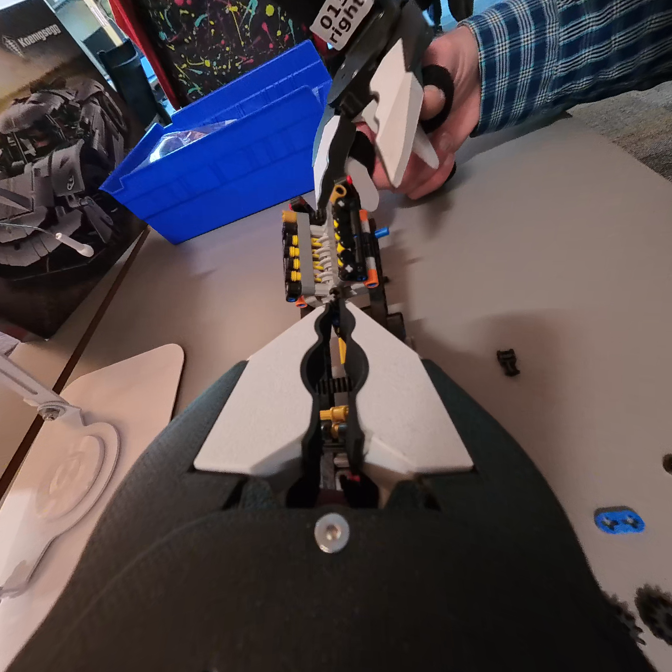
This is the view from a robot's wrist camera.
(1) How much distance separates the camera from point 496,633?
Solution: ~0.039 metres
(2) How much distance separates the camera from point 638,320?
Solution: ~0.160 metres
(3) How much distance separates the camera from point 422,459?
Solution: ~0.065 metres
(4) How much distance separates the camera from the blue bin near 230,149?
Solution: ~0.318 metres
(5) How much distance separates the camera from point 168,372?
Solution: ~0.269 metres
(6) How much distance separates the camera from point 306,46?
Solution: ~0.397 metres
